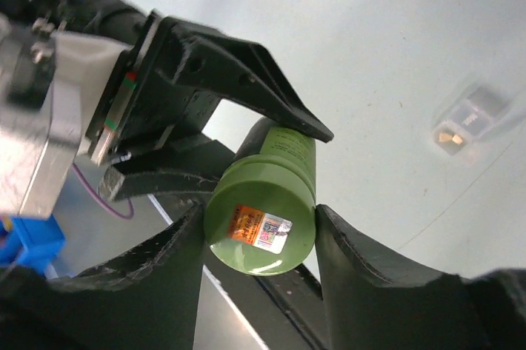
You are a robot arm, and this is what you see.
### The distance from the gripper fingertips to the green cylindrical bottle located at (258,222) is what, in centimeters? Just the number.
1.9

